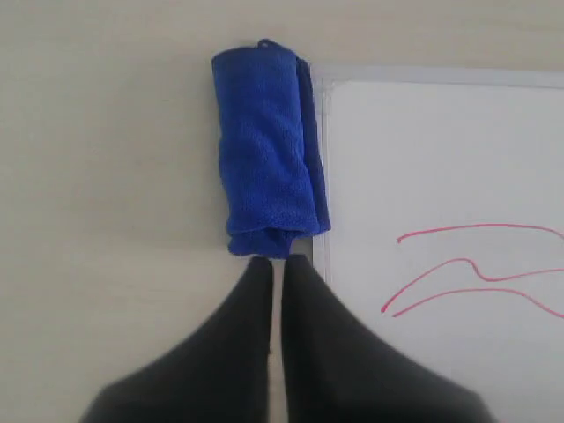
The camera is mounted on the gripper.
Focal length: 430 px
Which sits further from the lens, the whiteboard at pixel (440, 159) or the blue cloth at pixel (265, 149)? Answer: The whiteboard.
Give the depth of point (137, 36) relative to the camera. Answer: 360 mm.
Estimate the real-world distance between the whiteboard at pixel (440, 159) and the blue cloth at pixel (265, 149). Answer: 150 mm.
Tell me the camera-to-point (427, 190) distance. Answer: 353 mm.
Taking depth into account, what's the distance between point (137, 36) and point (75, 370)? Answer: 260 mm.
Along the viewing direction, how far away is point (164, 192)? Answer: 337 mm.
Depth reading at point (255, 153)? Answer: 307 mm.
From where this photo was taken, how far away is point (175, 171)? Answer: 341 mm.
